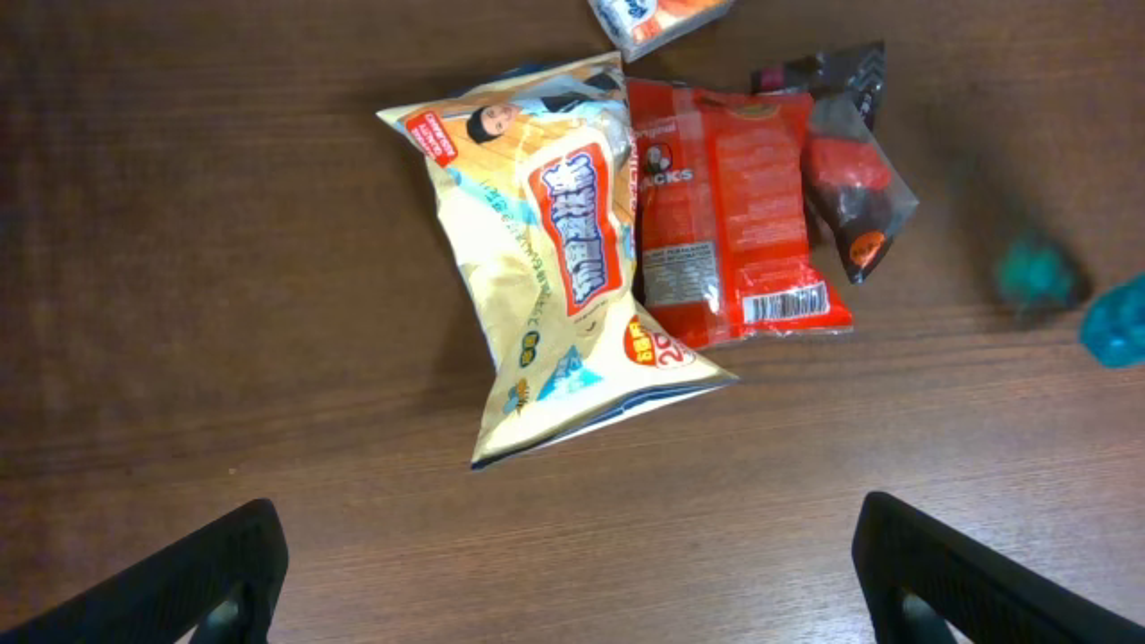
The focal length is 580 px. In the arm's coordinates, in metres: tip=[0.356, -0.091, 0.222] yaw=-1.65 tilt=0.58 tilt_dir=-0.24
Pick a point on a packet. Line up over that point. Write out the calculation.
Packet: at (865, 203)
Where the gripper would land: (533, 437)
Gap right in the picture ≈ 0.186 m
Gap up in the picture ≈ 0.128 m
Picture right, in the arm's axes = (cos(yaw), sin(yaw)) = (cos(-1.65), sin(-1.65)) = (-0.079, -0.997)
Picture up, in the arm's axes = (-sin(yaw), cos(yaw)) = (0.997, -0.079)
Move = gap right * picture right + gap up * picture up = 0.186 * (-0.079, -0.997) + 0.128 * (0.997, -0.079) = (0.113, -0.196) m
New position = tip + move = (0.356, -0.091) + (0.113, -0.196) = (0.469, -0.287) m
Distance to move = sqrt(0.113^2 + (-0.196)^2) = 0.226 m
Lined up before the move (within 0.02 m)? 0.226 >= 0.02, so no
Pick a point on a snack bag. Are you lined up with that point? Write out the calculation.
Snack bag: at (526, 145)
Where the gripper would land: (533, 437)
Gap right in the picture ≈ -0.005 m
Gap up in the picture ≈ 0.141 m
Picture right, in the arm's axes = (cos(yaw), sin(yaw)) = (cos(-1.65), sin(-1.65)) = (-0.079, -0.997)
Picture up, in the arm's axes = (-sin(yaw), cos(yaw)) = (0.997, -0.079)
Move = gap right * picture right + gap up * picture up = -0.005 * (-0.079, -0.997) + 0.141 * (0.997, -0.079) = (0.141, -0.006) m
New position = tip + move = (0.356, -0.091) + (0.141, -0.006) = (0.497, -0.097) m
Distance to move = sqrt(0.141^2 + (-0.006)^2) = 0.141 m
Lined up (within 0.02 m)? 0.141 >= 0.02, so no
